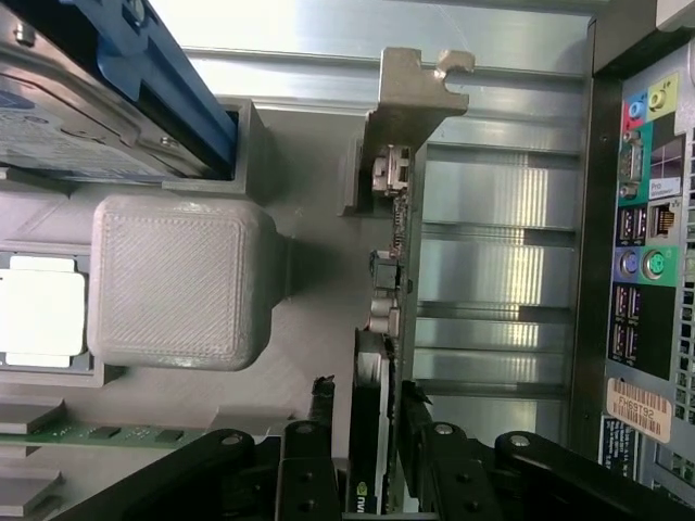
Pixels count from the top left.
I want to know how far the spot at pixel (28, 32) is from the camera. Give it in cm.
6.7 centimetres.
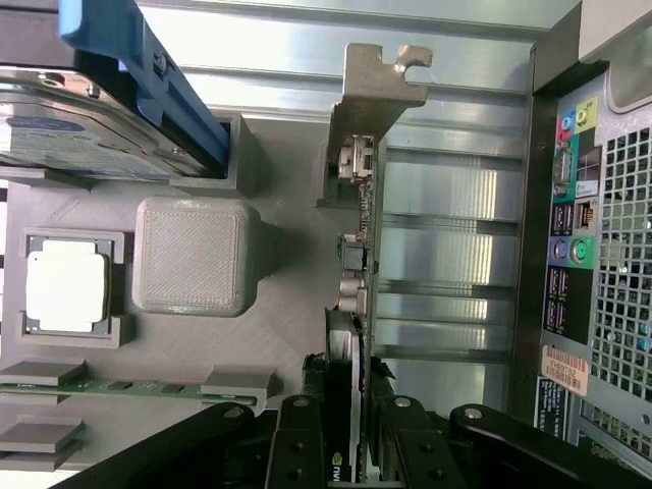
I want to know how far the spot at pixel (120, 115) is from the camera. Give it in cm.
10.8 centimetres.
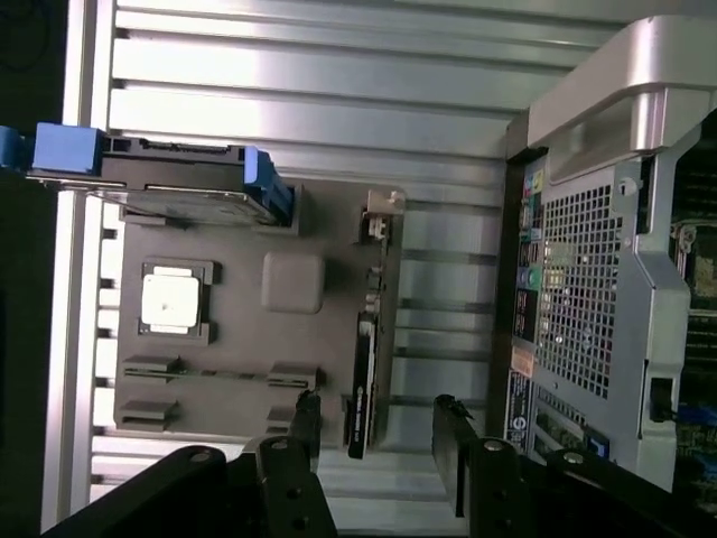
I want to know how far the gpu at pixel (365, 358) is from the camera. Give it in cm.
28.0 centimetres.
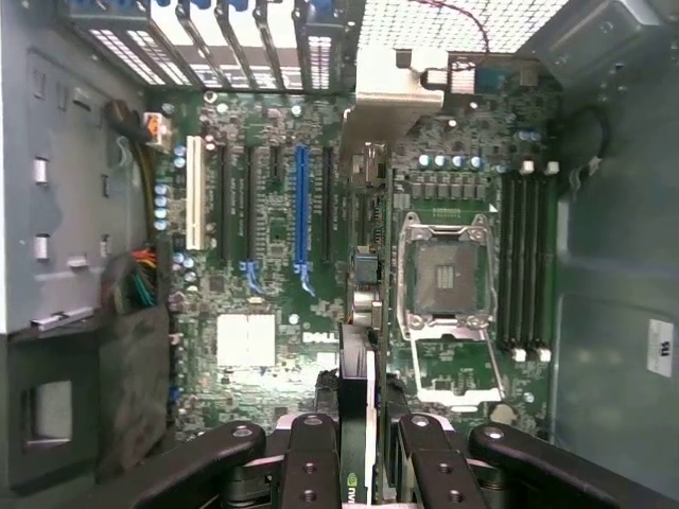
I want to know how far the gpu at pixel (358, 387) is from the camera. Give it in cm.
13.0 centimetres.
